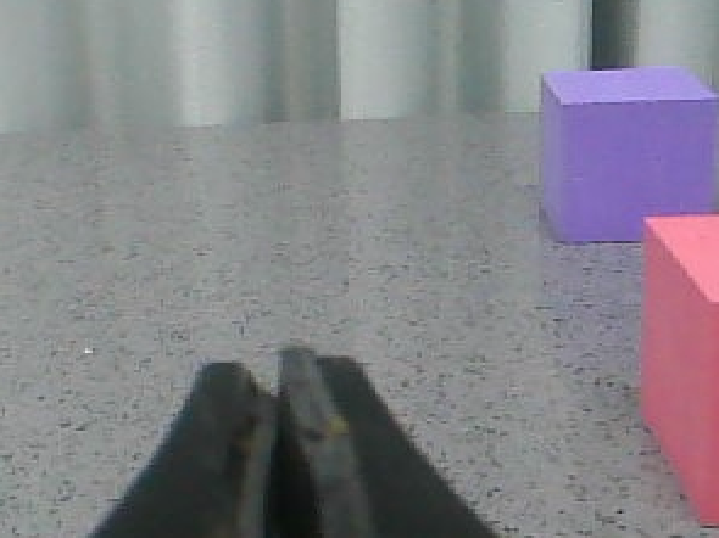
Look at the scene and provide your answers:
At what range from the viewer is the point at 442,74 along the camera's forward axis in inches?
28.51

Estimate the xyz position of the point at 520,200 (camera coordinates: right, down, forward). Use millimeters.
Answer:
(73, -31, 551)

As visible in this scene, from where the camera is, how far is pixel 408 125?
27.21 inches

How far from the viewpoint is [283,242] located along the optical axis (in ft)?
1.669

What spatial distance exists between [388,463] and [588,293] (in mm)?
364

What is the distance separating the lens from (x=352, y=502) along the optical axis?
8.8 cm

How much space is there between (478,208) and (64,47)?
30.7 cm

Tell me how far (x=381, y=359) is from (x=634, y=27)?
39.0cm

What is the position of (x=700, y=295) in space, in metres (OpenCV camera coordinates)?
(0.082, 0.006, 0.297)

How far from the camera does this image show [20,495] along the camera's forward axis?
1.074ft

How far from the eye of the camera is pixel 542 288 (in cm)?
45.6

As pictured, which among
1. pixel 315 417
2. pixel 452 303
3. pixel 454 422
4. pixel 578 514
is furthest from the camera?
pixel 452 303

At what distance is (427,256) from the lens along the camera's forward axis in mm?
489

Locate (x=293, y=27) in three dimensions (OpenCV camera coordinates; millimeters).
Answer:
(-40, -149, 728)

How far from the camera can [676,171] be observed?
1.602 feet

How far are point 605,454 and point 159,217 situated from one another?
0.877 feet

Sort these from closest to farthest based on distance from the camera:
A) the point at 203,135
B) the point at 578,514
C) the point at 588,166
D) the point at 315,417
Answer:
the point at 315,417, the point at 578,514, the point at 588,166, the point at 203,135

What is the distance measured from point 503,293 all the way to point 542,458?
0.119 m

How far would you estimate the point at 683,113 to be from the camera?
1.570 feet

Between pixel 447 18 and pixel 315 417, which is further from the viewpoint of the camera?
pixel 447 18

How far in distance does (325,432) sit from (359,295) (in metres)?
0.352

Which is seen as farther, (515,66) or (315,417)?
(515,66)
